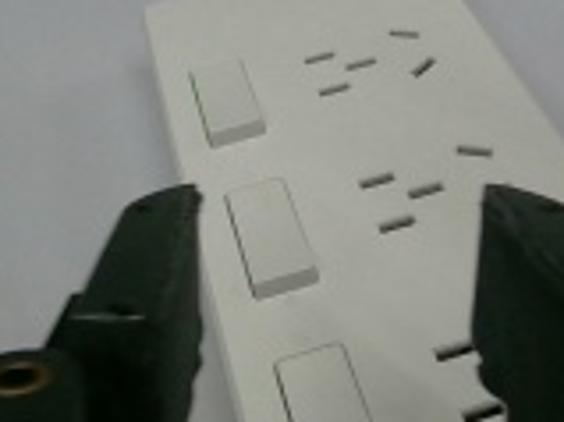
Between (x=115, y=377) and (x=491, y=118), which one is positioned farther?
(x=491, y=118)

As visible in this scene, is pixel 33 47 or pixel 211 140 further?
pixel 33 47

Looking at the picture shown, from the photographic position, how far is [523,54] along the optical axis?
8.84 inches

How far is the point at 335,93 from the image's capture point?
189 mm

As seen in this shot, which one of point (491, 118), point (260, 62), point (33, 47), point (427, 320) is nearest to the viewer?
point (427, 320)

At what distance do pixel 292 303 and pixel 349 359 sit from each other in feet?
0.055

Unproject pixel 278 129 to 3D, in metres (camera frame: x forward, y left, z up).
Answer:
(0.184, 0.001, 0.020)

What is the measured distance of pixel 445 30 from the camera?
0.198 m

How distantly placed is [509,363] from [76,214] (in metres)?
0.142

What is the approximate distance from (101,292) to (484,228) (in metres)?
0.048

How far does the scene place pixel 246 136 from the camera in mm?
183

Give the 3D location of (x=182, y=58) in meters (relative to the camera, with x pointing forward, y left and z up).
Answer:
(0.204, 0.027, 0.041)

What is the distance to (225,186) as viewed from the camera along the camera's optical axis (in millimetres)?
175

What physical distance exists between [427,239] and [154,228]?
0.265 feet

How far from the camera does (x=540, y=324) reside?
8.3 centimetres

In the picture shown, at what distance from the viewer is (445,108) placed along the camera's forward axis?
181mm

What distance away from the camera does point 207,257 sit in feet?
0.536

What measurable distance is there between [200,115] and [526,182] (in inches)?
3.10

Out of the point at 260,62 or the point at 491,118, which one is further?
the point at 260,62

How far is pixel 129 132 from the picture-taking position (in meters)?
0.223

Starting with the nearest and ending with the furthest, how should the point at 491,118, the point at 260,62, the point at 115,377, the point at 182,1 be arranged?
the point at 115,377 < the point at 491,118 < the point at 260,62 < the point at 182,1

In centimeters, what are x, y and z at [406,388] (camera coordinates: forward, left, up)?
(14.0, -2.2, -3.2)

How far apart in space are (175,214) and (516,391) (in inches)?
1.80
